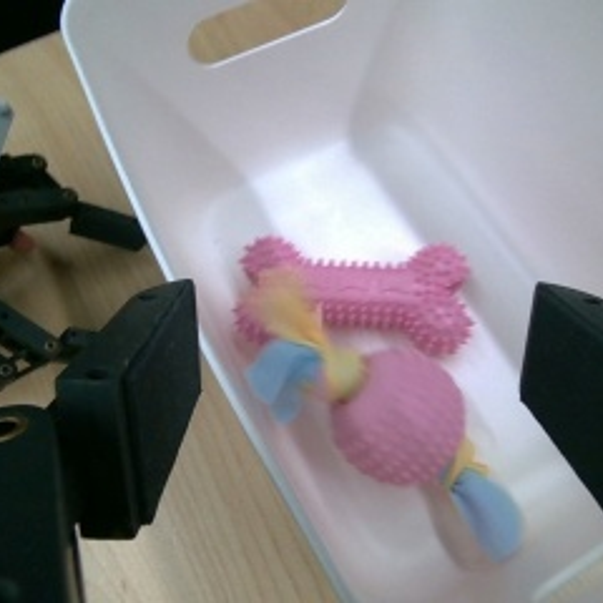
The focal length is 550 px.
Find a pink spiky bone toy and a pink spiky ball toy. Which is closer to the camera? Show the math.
Pink spiky bone toy: at (358, 295), depth ≈ 26.3 cm
Pink spiky ball toy: at (403, 425), depth ≈ 22.0 cm
Compare the depths: 22.0 < 26.3
Closer: pink spiky ball toy
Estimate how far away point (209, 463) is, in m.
0.264
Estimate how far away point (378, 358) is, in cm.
23.6
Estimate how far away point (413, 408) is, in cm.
22.1
